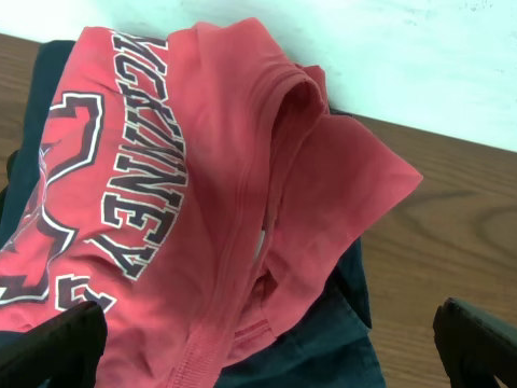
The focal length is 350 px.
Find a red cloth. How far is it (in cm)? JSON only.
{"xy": [200, 157], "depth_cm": 22.7}
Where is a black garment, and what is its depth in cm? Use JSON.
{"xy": [320, 356], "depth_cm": 21.2}
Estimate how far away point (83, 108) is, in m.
0.22
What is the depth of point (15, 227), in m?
0.23
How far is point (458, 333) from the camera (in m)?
0.09
